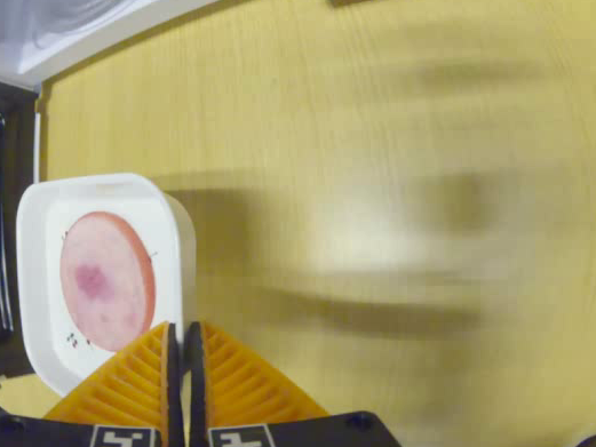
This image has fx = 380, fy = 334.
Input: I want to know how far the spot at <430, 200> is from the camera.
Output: 211 mm
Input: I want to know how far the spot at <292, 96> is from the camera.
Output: 236 mm
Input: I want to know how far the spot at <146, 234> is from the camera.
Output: 168 mm
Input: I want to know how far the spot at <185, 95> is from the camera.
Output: 263 mm
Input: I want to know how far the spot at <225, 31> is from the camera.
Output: 249 mm
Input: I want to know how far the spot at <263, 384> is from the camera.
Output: 107 mm
